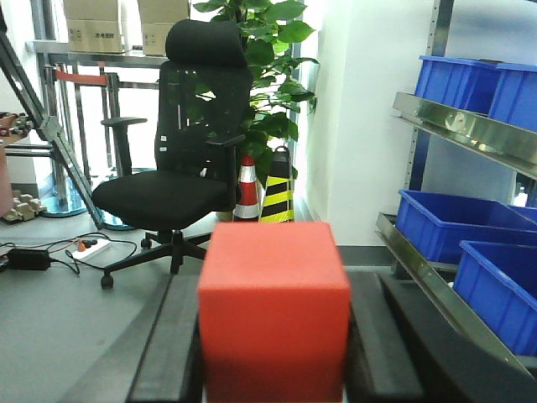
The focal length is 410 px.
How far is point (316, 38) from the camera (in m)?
2.389
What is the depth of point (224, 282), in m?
0.081
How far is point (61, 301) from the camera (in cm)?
179.2
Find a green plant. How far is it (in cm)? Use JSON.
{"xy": [269, 28], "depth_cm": 213.5}
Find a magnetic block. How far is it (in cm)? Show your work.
Location: (274, 290)
Edges: (200, 312), (348, 312)
Apparent size = 348 - 200 = 148 px
True size ≈ 2.9 cm
Depth = focal length * true size / apparent size = 410 * 2.9 / 148 = 8.0 cm
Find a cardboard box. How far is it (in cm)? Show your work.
Location: (99, 37)
Edges: (69, 36), (122, 36)
Apparent size = 122 - 69 = 53 px
True size ≈ 27.7 cm
Depth = focal length * true size / apparent size = 410 * 27.7 / 53 = 214.3 cm
